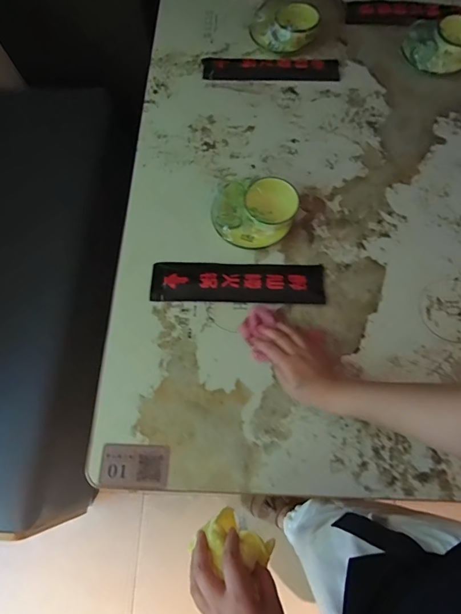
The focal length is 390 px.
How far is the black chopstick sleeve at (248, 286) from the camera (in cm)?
66.4
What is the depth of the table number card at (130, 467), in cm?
57.3
